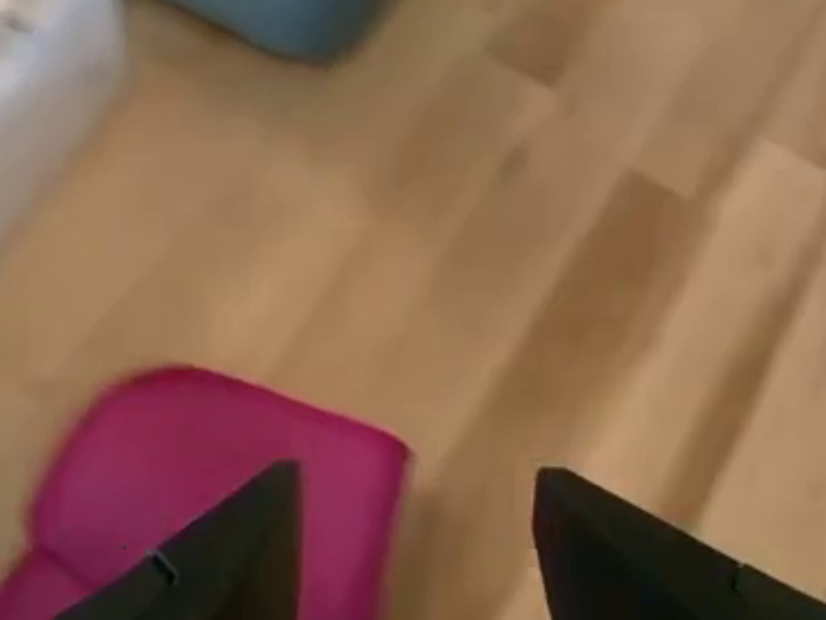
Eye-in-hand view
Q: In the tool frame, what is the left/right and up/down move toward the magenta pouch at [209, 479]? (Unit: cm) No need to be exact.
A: You'd move 5cm left and 5cm down.
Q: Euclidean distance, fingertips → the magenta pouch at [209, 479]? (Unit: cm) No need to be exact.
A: 14cm away.
